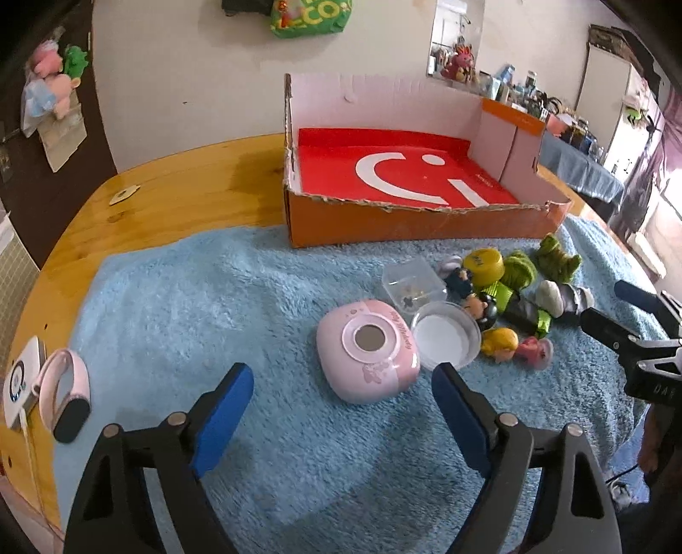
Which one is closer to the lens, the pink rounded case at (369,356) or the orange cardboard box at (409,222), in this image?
Pretty sure it's the pink rounded case.
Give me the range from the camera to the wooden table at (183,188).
Close to 0.264 m.
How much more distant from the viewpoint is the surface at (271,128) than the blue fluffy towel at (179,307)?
Approximately 0.953 m.
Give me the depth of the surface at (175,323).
Around 0.144 m.
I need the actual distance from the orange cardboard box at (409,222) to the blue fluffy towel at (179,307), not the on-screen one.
I'd say 0.167 m.
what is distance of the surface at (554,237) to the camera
The surface at (554,237) sits about 0.177 m away.
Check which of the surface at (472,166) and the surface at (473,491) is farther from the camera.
It's the surface at (472,166).
